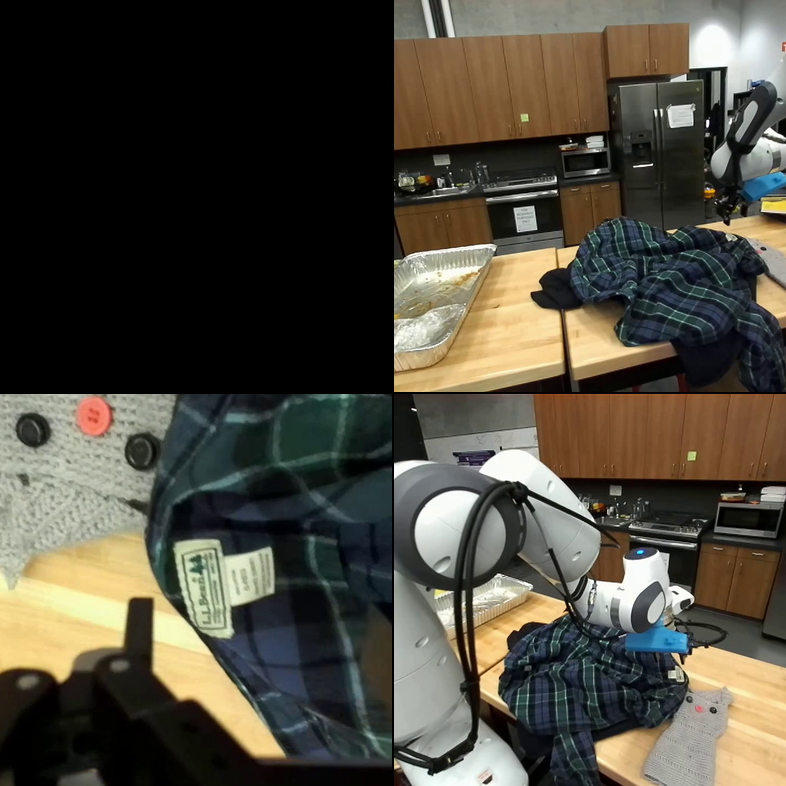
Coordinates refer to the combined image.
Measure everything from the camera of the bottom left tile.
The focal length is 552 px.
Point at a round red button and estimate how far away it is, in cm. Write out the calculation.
Position in the image: (95, 415)
Endpoints: (94, 396), (94, 436)
Size in pixels = 436 - 396 = 40 px
True size ~ 1.9 cm
Depth = focal length * true size / size in pixels = 552 * 1.9 / 40 = 26.2 cm
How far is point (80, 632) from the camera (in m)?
0.388
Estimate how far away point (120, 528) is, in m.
0.310
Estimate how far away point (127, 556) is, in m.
0.341
